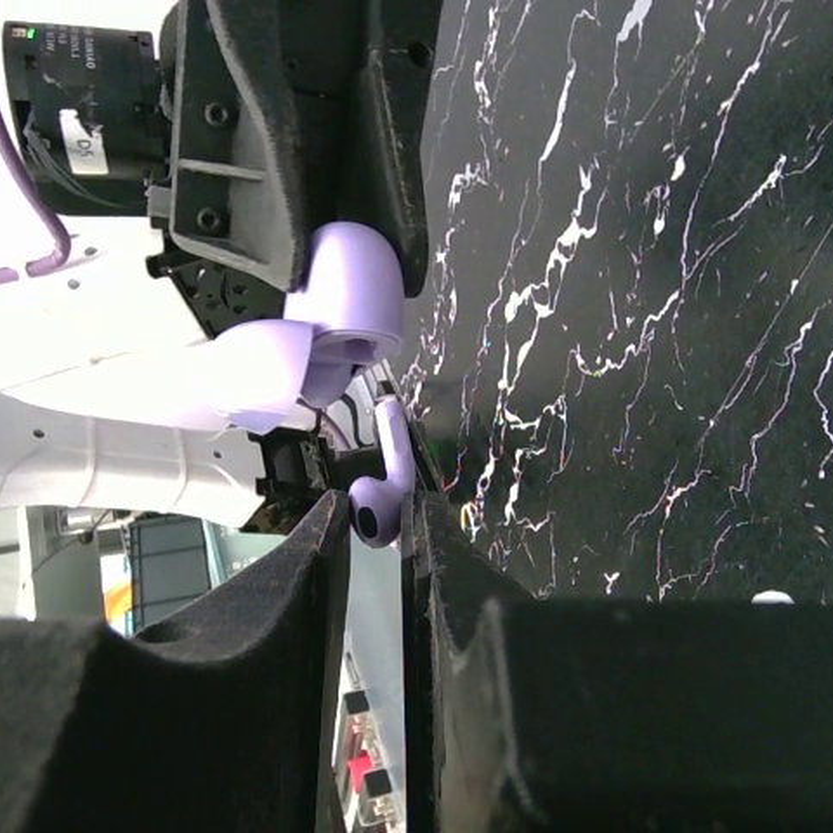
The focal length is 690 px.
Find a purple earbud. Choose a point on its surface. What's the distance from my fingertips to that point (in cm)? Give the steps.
Where the fingertips would meet: at (378, 500), depth ≈ 14.9 cm
Purple earbud: at (377, 498), depth ≈ 14.3 cm
Forward = object depth - fingertip depth = 14.3 - 14.9 = -0.6 cm
Right of the fingertips ≈ 0.0 cm
Down from the fingertips ≈ -0.1 cm
Straight-line distance = √(forward² + right² + down²) = √((-0.6)² + 0.0² + (-0.1)²) = 0.6 cm
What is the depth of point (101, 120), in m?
0.258
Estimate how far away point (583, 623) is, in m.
0.034
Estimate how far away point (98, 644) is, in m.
0.032
